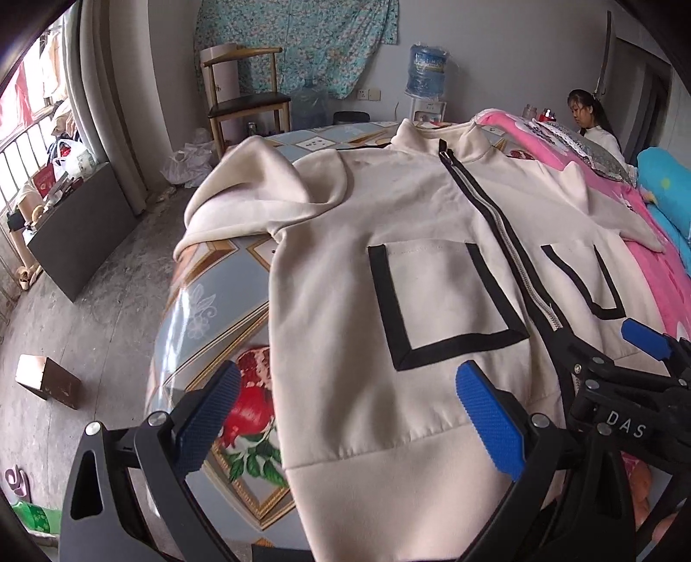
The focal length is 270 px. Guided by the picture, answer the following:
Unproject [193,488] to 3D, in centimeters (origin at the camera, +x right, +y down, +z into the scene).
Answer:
(-9.7, 12.7, 11.2)

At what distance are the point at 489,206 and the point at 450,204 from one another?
0.053 metres

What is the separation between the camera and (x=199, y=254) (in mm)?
240

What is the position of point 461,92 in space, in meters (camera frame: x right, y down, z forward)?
(0.835, -1.419, 1.370)

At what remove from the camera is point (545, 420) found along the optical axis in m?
0.056

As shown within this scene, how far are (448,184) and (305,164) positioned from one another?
0.642ft

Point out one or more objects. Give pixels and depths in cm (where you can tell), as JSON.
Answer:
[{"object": "cardboard box", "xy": [47, 380]}, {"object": "table", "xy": [207, 311], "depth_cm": 19.7}, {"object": "cream zip-up jacket", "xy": [389, 268], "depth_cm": 22.1}, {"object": "wooden chair", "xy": [245, 99], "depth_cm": 98.7}]

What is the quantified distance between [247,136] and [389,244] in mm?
1654

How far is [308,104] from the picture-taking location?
1.308 metres

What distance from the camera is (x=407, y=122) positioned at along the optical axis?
36.5 cm

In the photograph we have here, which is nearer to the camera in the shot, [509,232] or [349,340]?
[349,340]

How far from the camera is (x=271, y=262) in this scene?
0.761 ft

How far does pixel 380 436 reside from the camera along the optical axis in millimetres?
132

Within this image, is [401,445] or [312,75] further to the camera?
[312,75]

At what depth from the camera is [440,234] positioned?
0.822 ft

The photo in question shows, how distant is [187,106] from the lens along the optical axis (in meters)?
1.037

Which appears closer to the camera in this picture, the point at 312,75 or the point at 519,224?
the point at 519,224

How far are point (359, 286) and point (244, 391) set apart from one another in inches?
4.53
